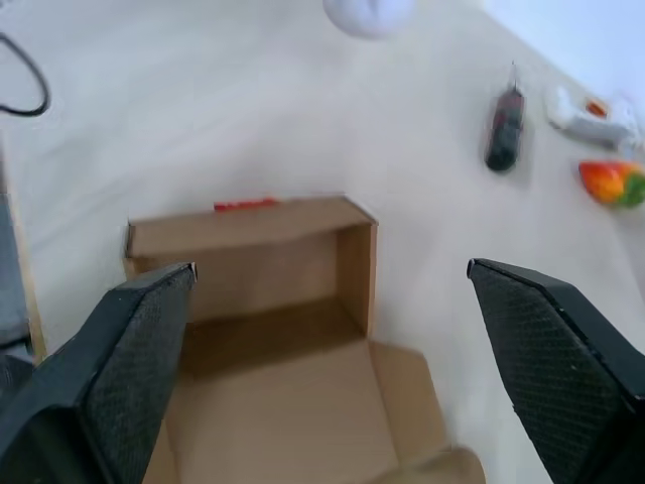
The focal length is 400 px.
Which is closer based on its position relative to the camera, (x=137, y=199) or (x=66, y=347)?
(x=66, y=347)

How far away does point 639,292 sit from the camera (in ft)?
1.303

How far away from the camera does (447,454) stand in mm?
260

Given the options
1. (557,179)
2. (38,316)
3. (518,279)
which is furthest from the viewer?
(557,179)

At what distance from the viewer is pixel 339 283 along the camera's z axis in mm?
321

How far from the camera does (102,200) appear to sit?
0.346m

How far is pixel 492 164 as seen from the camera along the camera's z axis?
1.522 feet

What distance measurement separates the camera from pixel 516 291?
0.265 feet

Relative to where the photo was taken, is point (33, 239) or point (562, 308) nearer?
point (562, 308)

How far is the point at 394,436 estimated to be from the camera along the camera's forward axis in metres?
0.265

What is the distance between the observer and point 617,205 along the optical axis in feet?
1.532

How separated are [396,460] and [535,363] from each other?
21.9 centimetres

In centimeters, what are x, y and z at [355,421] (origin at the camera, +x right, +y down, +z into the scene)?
(2.6, 12.2, 26.7)

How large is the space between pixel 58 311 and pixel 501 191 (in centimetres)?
44.2

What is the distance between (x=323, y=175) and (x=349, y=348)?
186 mm

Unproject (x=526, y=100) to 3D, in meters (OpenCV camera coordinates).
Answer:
(0.297, -0.201, 0.560)

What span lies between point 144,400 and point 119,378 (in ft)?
0.035

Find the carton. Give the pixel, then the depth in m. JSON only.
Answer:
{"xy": [273, 292], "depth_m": 0.313}
